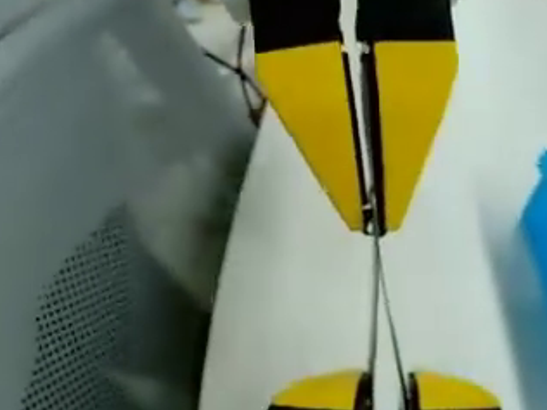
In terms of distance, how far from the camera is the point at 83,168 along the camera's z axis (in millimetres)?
182

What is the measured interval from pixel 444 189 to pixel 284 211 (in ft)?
0.335

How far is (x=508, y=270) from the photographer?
0.564ft

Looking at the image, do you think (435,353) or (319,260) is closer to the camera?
(435,353)

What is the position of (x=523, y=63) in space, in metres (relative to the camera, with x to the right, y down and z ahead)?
(0.258, -0.156, 0.302)

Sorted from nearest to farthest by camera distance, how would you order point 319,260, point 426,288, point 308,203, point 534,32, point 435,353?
point 435,353, point 426,288, point 319,260, point 308,203, point 534,32

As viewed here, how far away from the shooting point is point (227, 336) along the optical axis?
0.588 feet

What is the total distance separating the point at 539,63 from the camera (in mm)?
303

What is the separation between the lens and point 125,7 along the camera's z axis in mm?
190

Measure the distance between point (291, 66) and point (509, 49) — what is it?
0.381m

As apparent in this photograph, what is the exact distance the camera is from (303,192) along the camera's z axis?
22.9 centimetres

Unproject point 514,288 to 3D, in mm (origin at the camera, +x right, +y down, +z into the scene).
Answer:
(128, 48, 164)

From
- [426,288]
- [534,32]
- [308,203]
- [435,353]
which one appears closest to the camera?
[435,353]

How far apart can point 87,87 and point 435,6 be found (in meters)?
0.185

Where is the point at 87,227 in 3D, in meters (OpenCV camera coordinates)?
(-0.101, 0.012, 0.177)

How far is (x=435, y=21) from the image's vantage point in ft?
0.238

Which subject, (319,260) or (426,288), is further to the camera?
(319,260)

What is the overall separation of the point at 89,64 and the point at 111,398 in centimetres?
17.5

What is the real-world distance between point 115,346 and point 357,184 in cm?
15.7

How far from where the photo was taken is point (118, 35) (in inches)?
7.57

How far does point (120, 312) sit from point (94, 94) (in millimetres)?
117

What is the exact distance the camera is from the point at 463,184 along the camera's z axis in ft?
0.704

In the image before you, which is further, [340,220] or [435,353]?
[340,220]
